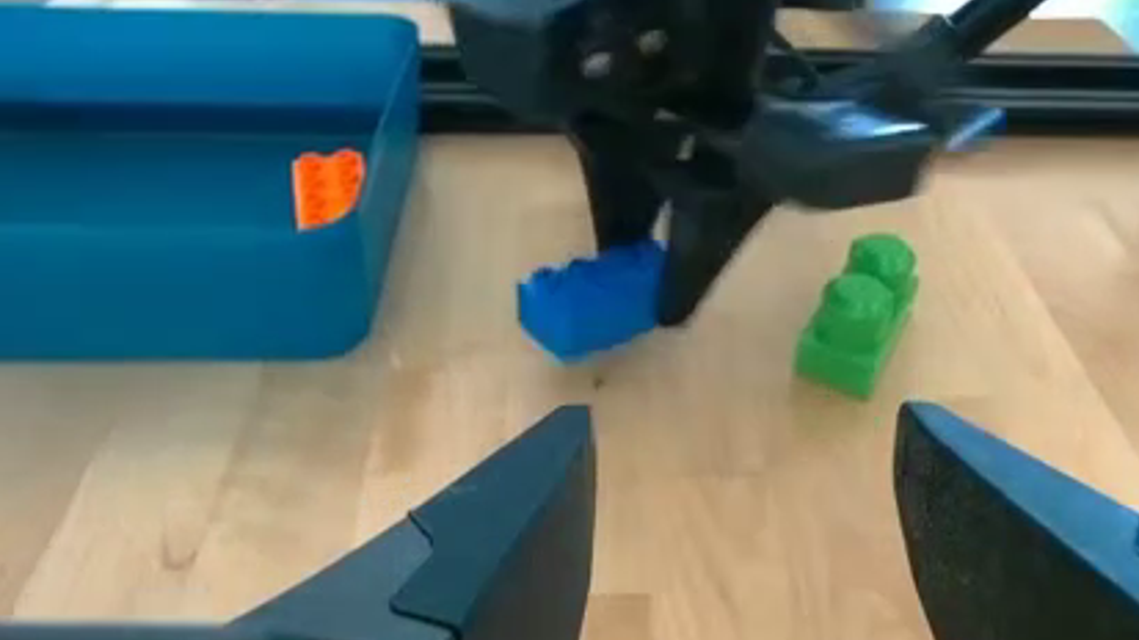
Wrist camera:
Question: Which would survive longer if the image were gradually cropped from the right: the blue block near (588, 296) or the green block near (848, 346)?
A) the green block
B) the blue block
Answer: B)

Question: To carry something from the green block near (848, 346) over to the blue block near (588, 296), which direction in the camera image does the arm travel, right or left?
A) right
B) left
Answer: B)

